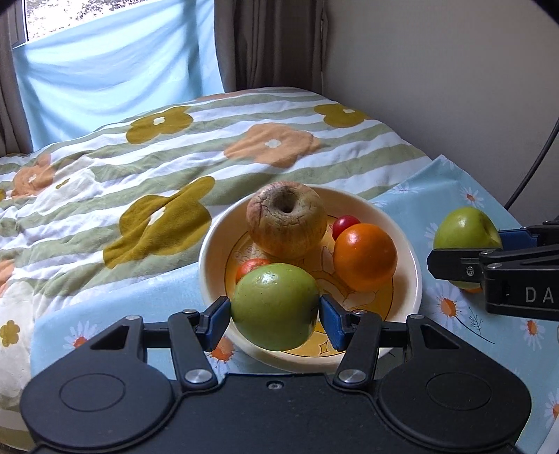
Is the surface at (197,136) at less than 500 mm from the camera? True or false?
false
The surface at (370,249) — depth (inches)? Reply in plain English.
From the lens, the surface at (370,249) is about 7.9 in away.
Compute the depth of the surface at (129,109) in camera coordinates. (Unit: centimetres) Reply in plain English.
Along the camera's viewing axis, the surface at (129,109) is 108.1 cm out.
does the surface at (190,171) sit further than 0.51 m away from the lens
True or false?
true
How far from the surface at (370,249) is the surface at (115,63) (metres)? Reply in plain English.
Measured in 3D, the distance from the surface at (115,63) to the surface at (370,249) is 1.423 m.
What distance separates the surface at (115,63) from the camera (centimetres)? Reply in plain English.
The surface at (115,63) sits 88.1 cm from the camera.
